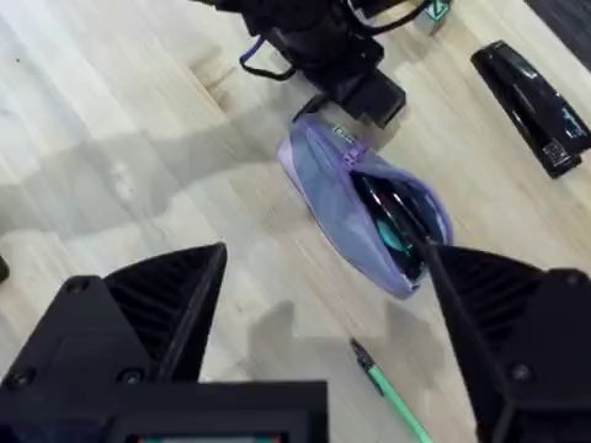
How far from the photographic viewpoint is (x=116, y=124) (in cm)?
53.5

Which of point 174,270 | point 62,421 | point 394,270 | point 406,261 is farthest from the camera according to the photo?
point 406,261

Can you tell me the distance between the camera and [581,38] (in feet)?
4.956

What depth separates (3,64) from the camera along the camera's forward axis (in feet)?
1.795

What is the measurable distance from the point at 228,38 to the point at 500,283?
506 mm

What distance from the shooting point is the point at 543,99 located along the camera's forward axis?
488 millimetres

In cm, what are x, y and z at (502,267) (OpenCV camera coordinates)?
(6.9, 1.5, 14.7)

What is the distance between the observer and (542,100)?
489 millimetres

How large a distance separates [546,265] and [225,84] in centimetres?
43.3

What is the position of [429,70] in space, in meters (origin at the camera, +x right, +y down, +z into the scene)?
(0.167, -0.189, 0.552)

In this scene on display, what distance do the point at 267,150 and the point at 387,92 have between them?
15.4 centimetres

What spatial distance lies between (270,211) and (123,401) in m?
0.420

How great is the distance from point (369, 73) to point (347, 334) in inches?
10.92

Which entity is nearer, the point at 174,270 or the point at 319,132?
the point at 174,270

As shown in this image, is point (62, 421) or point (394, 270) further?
point (394, 270)

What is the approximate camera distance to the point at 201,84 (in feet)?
1.789

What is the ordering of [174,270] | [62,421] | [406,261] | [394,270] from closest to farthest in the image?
[62,421] < [174,270] < [394,270] < [406,261]

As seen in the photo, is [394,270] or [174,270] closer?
[174,270]

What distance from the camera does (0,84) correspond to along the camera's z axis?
1.780ft

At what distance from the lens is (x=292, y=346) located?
0.490 meters

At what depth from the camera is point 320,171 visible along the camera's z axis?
447 millimetres

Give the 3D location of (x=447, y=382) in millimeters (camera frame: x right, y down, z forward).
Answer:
(165, 175, 483)

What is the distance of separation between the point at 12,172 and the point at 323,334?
0.391 m
